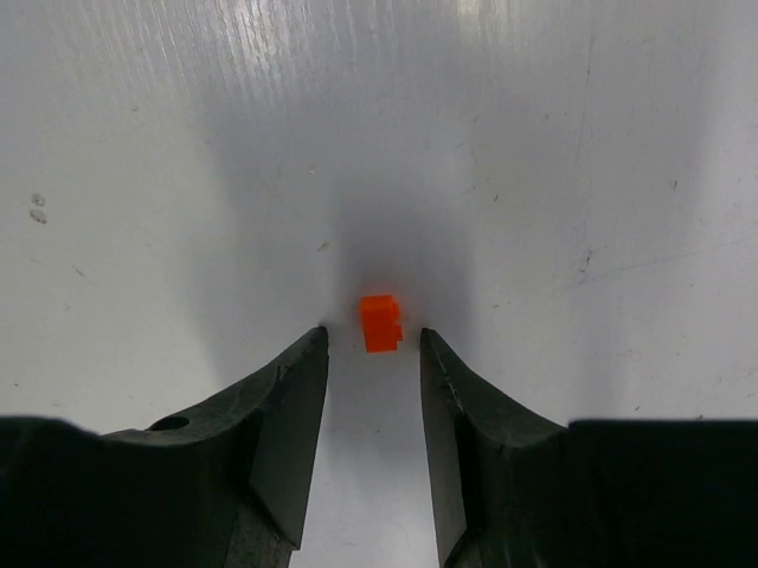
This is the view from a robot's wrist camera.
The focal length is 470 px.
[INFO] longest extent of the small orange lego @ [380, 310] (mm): 17
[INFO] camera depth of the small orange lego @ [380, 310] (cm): 14.0
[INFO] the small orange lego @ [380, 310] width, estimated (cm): 1.1
